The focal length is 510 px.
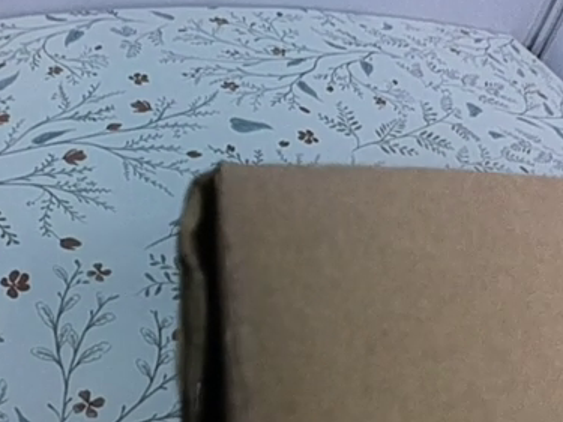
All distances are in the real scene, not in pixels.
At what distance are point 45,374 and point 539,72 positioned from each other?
2.321 feet

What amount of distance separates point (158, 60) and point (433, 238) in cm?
40.7

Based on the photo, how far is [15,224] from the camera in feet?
0.875

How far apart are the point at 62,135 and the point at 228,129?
4.72 inches

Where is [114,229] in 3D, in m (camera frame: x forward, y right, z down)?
(0.282, -0.095, 0.010)

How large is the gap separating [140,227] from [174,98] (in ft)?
0.453

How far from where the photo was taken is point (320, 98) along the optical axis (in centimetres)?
43.4

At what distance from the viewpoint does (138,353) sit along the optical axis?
0.764 ft

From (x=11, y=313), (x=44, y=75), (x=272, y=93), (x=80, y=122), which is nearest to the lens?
(x=11, y=313)

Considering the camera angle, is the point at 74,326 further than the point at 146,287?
No

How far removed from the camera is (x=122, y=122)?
351 millimetres

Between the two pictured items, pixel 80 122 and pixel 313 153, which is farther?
pixel 313 153

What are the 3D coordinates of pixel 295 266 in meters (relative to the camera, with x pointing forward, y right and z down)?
(0.047, 0.001, 0.005)

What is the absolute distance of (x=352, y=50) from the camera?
52.1 cm

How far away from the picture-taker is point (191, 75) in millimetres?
413

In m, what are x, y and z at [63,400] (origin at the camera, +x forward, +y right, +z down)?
(0.206, -0.098, 0.086)

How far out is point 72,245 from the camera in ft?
0.877

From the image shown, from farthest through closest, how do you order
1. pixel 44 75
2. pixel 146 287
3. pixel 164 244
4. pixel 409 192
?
pixel 44 75
pixel 164 244
pixel 146 287
pixel 409 192

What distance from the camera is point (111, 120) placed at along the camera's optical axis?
0.350 m

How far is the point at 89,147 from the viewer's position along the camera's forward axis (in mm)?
325

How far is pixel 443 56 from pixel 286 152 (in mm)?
321

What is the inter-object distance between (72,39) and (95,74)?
6.6 centimetres

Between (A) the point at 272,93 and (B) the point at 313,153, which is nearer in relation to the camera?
(B) the point at 313,153
